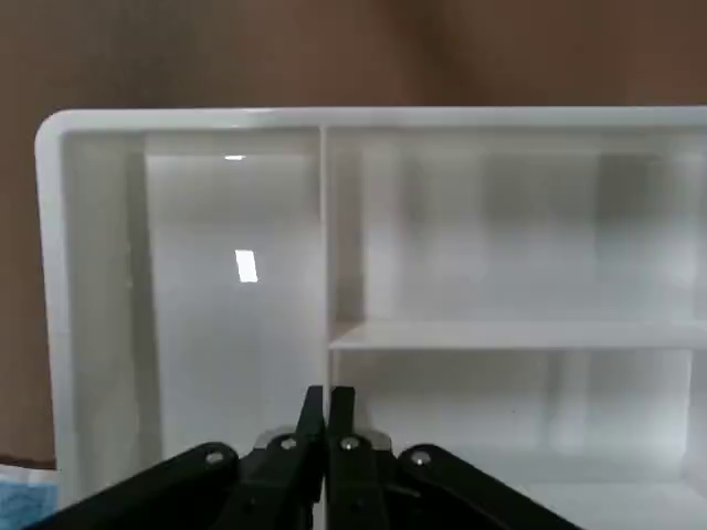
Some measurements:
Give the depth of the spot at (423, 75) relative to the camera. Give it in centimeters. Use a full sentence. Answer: From the viewpoint of this photo, the spot at (423, 75) is 35.2 cm away.
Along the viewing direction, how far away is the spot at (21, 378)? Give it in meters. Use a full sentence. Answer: From where the picture was taken, the spot at (21, 378) is about 0.303 m away.
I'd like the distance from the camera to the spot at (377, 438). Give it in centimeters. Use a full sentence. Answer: In camera coordinates, the spot at (377, 438) has a depth of 15.8 cm.
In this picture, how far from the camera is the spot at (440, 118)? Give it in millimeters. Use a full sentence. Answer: In this image, the depth of the spot at (440, 118) is roughly 134 mm.
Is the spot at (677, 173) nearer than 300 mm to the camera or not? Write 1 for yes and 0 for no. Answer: 1
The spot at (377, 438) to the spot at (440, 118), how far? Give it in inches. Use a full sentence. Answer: The actual distance between the spot at (377, 438) and the spot at (440, 118) is close to 4.5 in.
